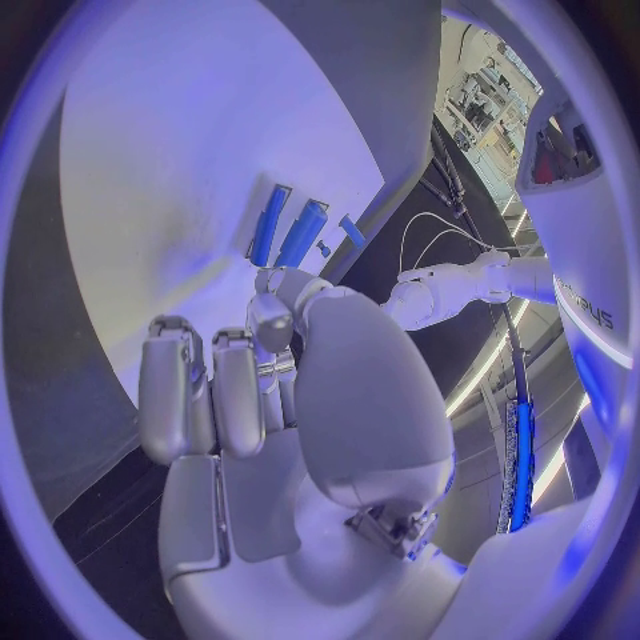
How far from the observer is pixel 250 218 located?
0.398 ft

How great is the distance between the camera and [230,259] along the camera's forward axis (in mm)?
138

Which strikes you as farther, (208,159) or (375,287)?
(375,287)

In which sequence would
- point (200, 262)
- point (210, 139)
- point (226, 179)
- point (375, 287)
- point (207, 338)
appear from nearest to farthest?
point (210, 139) → point (226, 179) → point (200, 262) → point (207, 338) → point (375, 287)

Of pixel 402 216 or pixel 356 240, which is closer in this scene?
pixel 356 240

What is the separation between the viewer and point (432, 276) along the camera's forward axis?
0.37 meters

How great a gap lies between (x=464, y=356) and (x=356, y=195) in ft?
3.85

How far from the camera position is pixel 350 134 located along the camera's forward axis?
0.13 meters

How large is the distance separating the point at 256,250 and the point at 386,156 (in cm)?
23.2

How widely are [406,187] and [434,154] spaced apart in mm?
236

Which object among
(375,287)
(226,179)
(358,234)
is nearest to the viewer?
(226,179)

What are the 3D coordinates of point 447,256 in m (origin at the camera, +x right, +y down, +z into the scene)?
(0.573, -0.217, 0.627)

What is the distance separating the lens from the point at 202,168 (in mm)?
68

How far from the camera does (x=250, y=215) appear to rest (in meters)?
0.12

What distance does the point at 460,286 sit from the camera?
358 millimetres

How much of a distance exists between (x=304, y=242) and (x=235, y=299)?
94 millimetres

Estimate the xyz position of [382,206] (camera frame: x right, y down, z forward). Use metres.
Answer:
(0.179, -0.239, 0.416)

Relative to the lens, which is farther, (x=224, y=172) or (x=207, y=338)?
(x=207, y=338)

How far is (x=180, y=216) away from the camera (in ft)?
0.25

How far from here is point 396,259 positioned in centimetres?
70.4

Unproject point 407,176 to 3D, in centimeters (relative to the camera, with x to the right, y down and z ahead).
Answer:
(25.2, -30.8, 38.6)

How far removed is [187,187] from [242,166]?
0.109 feet

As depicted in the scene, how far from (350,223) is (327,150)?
5.04 inches
